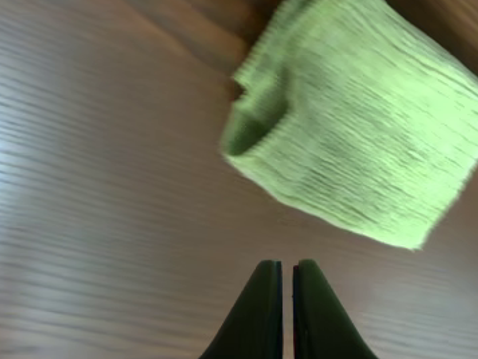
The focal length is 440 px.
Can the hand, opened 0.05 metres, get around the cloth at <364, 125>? no
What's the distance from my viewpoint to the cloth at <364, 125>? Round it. 22 centimetres
